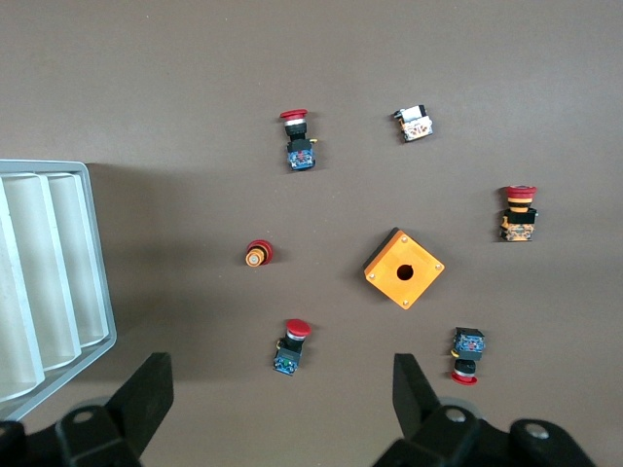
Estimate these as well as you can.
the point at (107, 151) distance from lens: 21.4in
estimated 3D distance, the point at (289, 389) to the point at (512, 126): 20.0in
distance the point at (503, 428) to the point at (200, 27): 29.4in
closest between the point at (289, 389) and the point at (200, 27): the point at (200, 27)
